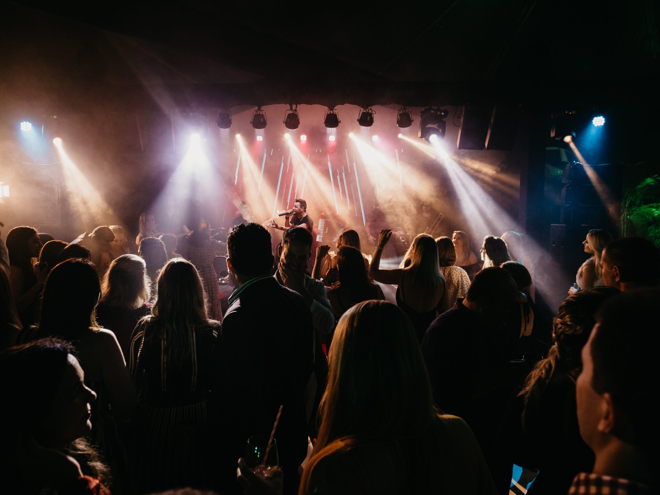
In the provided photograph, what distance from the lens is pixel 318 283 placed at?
2811mm

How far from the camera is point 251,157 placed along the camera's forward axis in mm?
13835

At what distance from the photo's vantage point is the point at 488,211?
428 inches

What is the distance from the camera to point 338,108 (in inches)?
523

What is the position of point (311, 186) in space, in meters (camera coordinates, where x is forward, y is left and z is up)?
(14.46, 0.73, 2.41)

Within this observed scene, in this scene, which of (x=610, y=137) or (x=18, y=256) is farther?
(x=610, y=137)

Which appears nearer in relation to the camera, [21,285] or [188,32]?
[21,285]

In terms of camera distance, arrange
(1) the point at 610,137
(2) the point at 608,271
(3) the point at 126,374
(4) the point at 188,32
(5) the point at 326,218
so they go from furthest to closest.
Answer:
(5) the point at 326,218
(1) the point at 610,137
(4) the point at 188,32
(2) the point at 608,271
(3) the point at 126,374

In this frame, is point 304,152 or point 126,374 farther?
point 304,152

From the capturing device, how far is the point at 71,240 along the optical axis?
807 cm

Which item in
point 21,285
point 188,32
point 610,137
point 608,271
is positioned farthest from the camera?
point 610,137

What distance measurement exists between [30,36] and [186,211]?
4406 mm

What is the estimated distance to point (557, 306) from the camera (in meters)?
6.35

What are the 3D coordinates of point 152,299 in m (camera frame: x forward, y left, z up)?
(3.06, 1.51, -0.44)

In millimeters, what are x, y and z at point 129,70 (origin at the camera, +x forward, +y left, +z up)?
(7564, 4211, 3712)

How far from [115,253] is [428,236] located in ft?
12.9

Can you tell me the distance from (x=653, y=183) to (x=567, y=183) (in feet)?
8.60

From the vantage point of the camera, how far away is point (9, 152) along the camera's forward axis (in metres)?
7.05

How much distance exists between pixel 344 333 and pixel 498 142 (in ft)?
21.9

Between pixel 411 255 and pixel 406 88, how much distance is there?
3.63 metres

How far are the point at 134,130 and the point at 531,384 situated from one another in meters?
8.96

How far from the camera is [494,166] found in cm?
1061

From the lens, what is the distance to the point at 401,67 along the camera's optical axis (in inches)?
320
